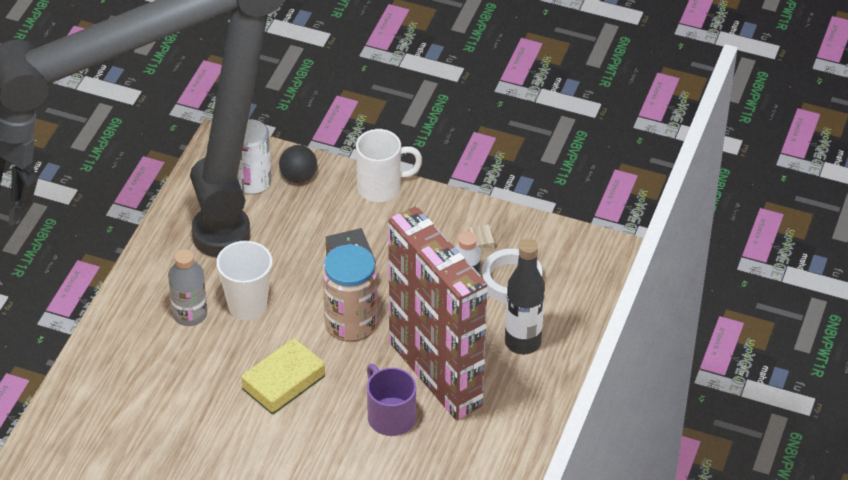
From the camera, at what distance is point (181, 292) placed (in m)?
3.80

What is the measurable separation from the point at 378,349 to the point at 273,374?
0.19 metres

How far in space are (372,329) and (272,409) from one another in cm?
22.9

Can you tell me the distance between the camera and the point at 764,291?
4.96 metres

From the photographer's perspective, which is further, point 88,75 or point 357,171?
point 88,75

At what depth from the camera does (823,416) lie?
4.74m

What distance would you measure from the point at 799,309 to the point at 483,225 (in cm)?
117.2

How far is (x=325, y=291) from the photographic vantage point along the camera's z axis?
3786mm

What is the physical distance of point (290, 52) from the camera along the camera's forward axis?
5445mm

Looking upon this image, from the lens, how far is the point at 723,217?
5.11 meters

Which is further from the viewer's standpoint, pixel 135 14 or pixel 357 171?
pixel 357 171

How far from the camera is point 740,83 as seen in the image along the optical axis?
5386 millimetres

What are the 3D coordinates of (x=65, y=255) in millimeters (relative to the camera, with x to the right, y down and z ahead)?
(-762, 33, 5018)

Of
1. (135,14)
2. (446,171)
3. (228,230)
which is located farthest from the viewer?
(446,171)

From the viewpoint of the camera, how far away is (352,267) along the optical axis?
3.76 metres

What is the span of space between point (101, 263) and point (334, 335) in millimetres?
1283

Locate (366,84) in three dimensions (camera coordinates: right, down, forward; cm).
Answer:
(-13.1, -35.4, 537.6)
